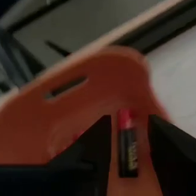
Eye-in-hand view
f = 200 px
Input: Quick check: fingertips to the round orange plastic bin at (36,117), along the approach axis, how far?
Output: Roughly 2.4 centimeters
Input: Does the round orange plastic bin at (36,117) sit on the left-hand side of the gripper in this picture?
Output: Yes
